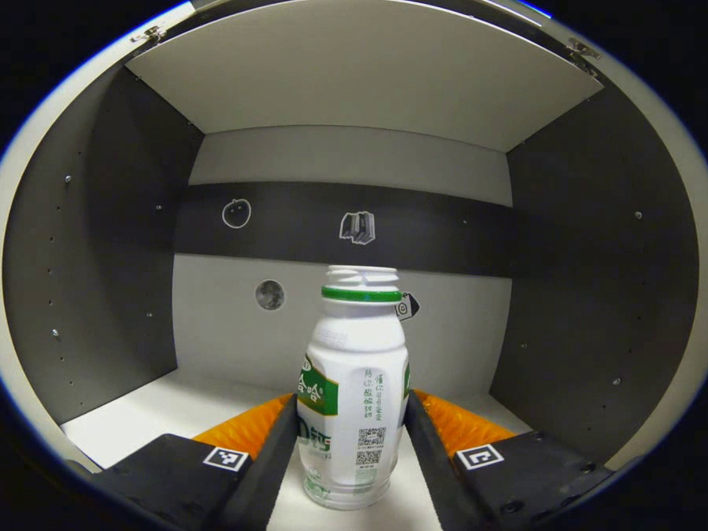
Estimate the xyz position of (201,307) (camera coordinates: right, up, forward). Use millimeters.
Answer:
(-205, -62, 291)

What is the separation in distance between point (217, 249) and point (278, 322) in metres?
0.132

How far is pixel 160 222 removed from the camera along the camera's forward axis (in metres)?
0.268

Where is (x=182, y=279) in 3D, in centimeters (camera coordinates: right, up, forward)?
(-23.9, -2.0, 29.4)

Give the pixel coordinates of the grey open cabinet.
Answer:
[107,248]

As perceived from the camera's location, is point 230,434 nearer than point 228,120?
Yes

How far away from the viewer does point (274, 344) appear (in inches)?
11.44

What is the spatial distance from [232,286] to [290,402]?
21.9cm

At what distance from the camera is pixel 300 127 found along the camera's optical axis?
1.021 feet

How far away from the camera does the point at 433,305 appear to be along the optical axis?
29.3 cm

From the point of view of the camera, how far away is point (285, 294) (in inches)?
11.66

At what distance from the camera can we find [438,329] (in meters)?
0.291

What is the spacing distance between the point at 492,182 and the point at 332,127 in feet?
0.824

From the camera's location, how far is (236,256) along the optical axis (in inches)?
11.46

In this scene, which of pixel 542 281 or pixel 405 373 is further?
pixel 542 281

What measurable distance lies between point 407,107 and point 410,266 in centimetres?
23.5

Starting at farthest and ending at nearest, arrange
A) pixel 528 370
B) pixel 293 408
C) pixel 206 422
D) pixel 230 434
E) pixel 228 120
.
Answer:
1. pixel 228 120
2. pixel 528 370
3. pixel 206 422
4. pixel 293 408
5. pixel 230 434

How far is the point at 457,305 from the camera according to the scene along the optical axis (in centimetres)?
29.4
